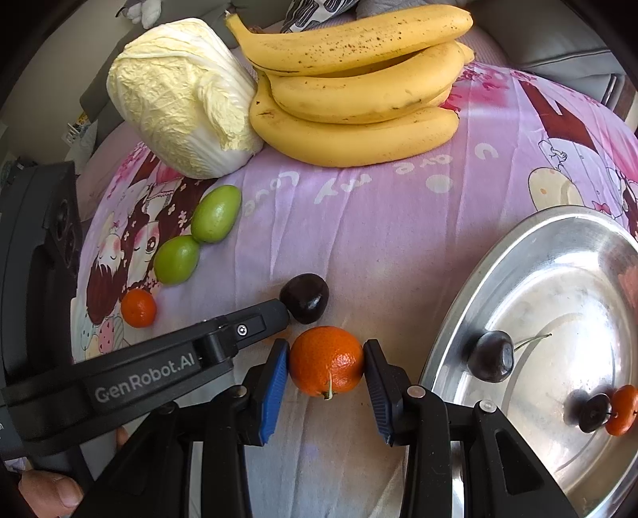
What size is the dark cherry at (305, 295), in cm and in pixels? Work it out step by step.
True size ≈ 2.8 cm
Edge pixels: (292, 278), (321, 315)
Size in the image = √((321 - 292)² + (315 - 278)²) = 47 px
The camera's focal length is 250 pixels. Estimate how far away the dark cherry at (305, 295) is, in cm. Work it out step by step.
Distance = focal length × true size / size in the image = 250 × 2.8 / 47 = 14.9 cm
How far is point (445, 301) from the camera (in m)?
0.129
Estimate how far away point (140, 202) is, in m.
0.274
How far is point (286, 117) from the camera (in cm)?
16.0
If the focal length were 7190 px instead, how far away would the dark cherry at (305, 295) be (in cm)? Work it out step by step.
Distance = focal length × true size / size in the image = 7190 × 2.8 / 47 = 428.3 cm
